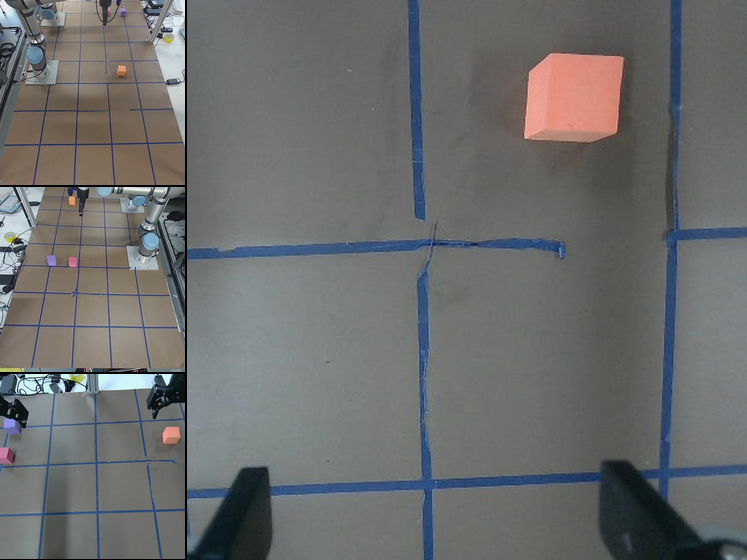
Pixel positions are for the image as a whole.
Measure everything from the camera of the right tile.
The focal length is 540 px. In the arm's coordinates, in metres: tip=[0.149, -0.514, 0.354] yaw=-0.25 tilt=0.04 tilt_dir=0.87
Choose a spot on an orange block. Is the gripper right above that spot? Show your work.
Orange block: at (576, 98)
Spot straight below the gripper: (400, 317)
Gap right in the picture ≈ 0.143 m
Gap up in the picture ≈ 0.182 m
Picture right, in the arm's axes = (cos(yaw), sin(yaw)) = (cos(-0.25), sin(-0.25)) = (0.969, -0.247)
Picture up, in the arm's axes = (-sin(yaw), cos(yaw)) = (0.247, 0.969)
Move = gap right × picture right + gap up × picture up = 0.143 × (0.969, -0.247) + 0.182 × (0.247, 0.969) = (0.184, 0.141) m
Target = tip + move = (0.149, -0.514) + (0.184, 0.141) = (0.333, -0.373) m
Length of the move = √(0.184² + 0.141²) = 0.232 m
Lined up (within 0.02 m)? 0.232 ≥ 0.02, so no
